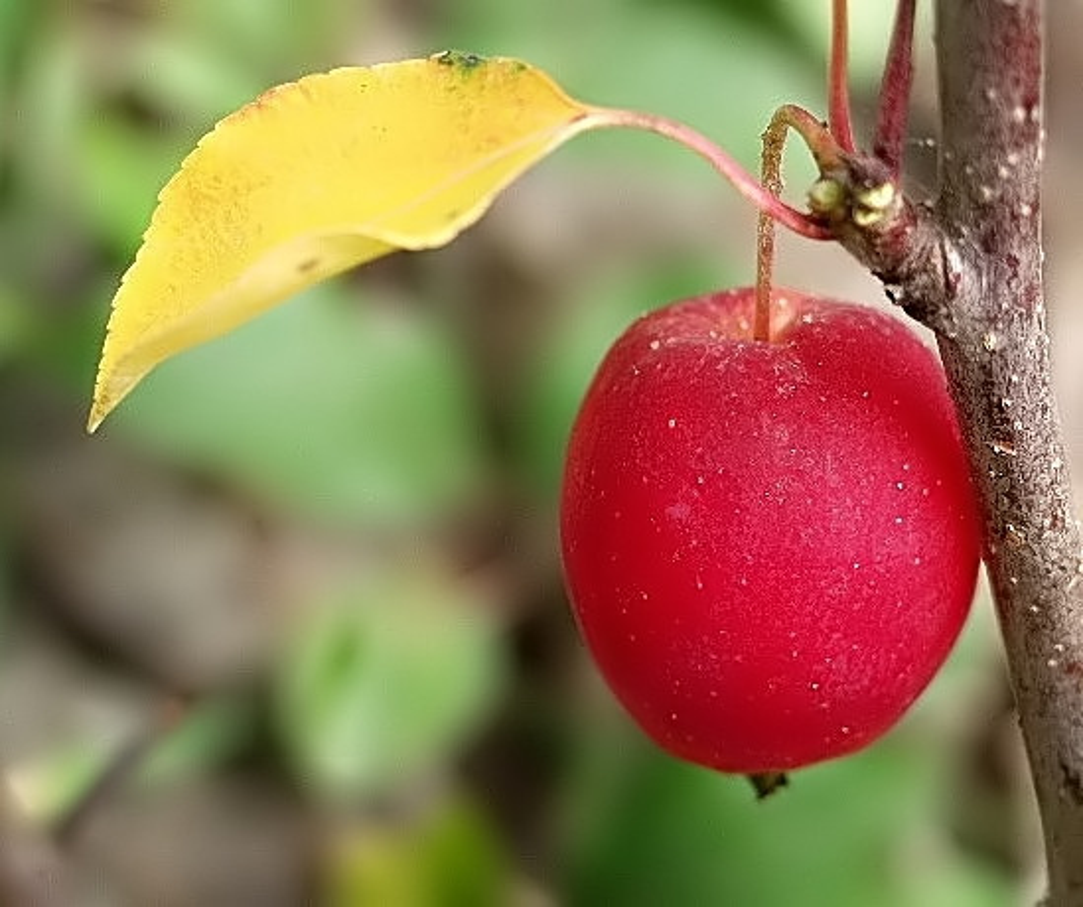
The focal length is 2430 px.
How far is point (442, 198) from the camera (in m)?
0.146
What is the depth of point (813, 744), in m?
0.163
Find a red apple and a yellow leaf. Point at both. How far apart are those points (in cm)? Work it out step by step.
Red apple: pixel (770, 529), depth ≈ 15.4 cm
Yellow leaf: pixel (322, 192), depth ≈ 14.5 cm
Offset in the image plane ≈ 3.4 cm
Depth offset = 15.4 - 14.5 = 0.9 cm
Straight-line distance = √(offset in the image plane² + depth offset²) = √(3.4² + 0.9²) = 3.5 cm
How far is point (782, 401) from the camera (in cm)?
15.5
